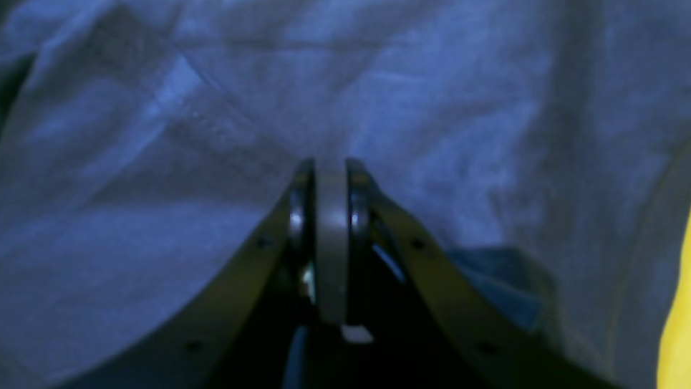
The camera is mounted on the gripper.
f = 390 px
Operator: Pixel x=579, y=29 and pixel x=230, y=323: which is further from the camera?
(A) pixel x=579, y=29
(B) pixel x=230, y=323
Robot: (A)
Operator: Guess how far pixel x=533, y=238 is from the lens.
(A) 1.9 inches
(B) 2.8 inches
(C) 6.6 inches
(D) 4.3 inches
Robot: (D)
Operator: What's the depth of pixel x=104, y=92 in this frame?
(A) 8.7 inches
(B) 15.7 inches
(C) 2.6 inches
(D) 4.8 inches
Robot: (D)
Operator: I want to know how far pixel x=105, y=101 is from the camera.
(A) 4.8 inches
(B) 2.2 inches
Robot: (A)
Operator: How far does pixel x=417, y=119 sit from pixel x=105, y=101?
(A) 8.2 inches
(B) 3.8 inches
(C) 1.8 inches
(D) 17.5 inches
Robot: (B)
Operator: What's the depth of pixel x=589, y=165 in this frame?
(A) 43.3 inches
(B) 9.5 inches
(C) 4.5 inches
(D) 20.3 inches
Robot: (C)
Operator: I'm checking: pixel x=417, y=119 further than 2.2 inches from the camera?
(A) Yes
(B) No
Robot: (A)
